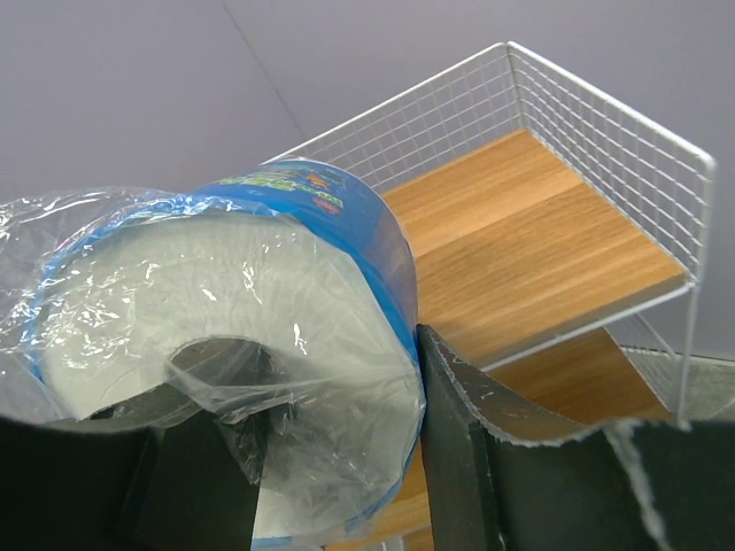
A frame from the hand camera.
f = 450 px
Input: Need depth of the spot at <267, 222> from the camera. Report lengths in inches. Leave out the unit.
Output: 4.1
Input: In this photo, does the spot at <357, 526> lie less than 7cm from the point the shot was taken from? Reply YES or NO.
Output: NO
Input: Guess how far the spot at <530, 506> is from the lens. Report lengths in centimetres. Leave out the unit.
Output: 5.3
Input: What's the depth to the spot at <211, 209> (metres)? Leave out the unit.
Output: 0.104
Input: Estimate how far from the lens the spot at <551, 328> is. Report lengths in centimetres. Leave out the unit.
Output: 23.3
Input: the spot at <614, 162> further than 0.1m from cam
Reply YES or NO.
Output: YES
